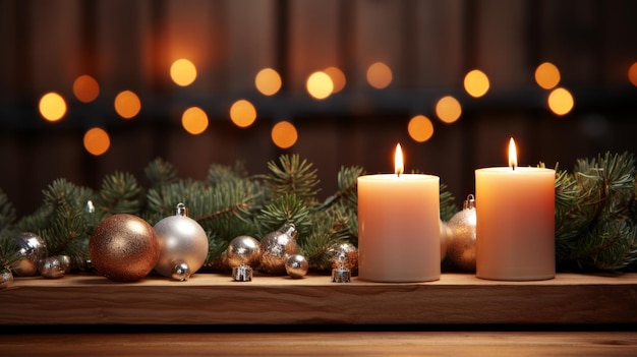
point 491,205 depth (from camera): 1.19 m
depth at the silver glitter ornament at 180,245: 1.20 m
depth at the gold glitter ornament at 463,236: 1.24 m
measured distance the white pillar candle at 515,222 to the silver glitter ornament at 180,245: 0.31 m
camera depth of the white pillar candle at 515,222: 1.19 m
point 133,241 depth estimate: 1.16 m
